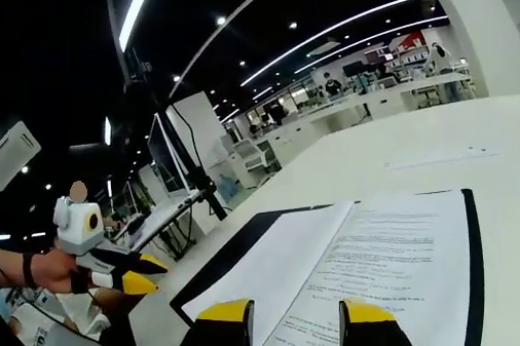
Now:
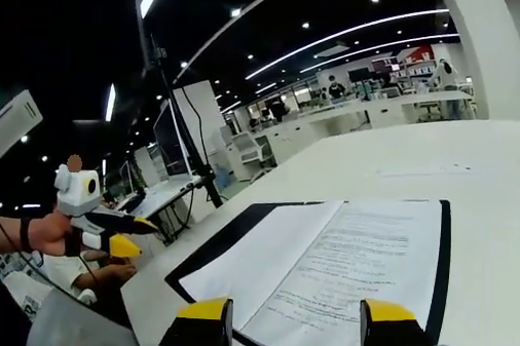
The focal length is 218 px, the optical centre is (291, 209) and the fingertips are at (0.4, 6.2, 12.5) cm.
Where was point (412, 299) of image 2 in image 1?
[444, 314]
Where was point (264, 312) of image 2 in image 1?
[273, 343]
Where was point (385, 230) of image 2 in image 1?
[405, 232]
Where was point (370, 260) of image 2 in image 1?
[391, 271]
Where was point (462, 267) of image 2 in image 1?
[498, 267]
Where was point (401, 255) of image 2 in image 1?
[426, 260]
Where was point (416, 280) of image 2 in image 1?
[448, 291]
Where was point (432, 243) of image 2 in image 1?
[459, 242]
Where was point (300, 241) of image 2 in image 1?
[309, 253]
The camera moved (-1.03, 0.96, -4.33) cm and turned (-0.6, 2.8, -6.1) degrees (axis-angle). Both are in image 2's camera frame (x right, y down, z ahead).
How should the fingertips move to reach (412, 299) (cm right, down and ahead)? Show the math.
In image 1: (444, 314)
Lens distortion: too large to triangulate
Depth ~ 18.0 cm
Right of the camera ~ 12.0 cm
Down from the camera ~ 9.0 cm
Offset = (right, down, depth) - fingertips = (12.0, 9.0, 18.0) - (0.4, 6.2, 12.5) = (11.6, 2.8, 5.5) cm
If I closed now, would that point be between the fingertips? no
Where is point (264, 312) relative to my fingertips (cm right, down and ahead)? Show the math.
In image 1: (273, 343)
Lens distortion: too large to triangulate
Depth ~ 23.7 cm
Right of the camera ~ -3.2 cm
Down from the camera ~ 12.4 cm
Offset = (right, down, depth) - fingertips = (-3.2, 12.4, 23.7) - (0.4, 6.2, 12.5) = (-3.6, 6.2, 11.2) cm
If I closed now, would that point be between the fingertips? no
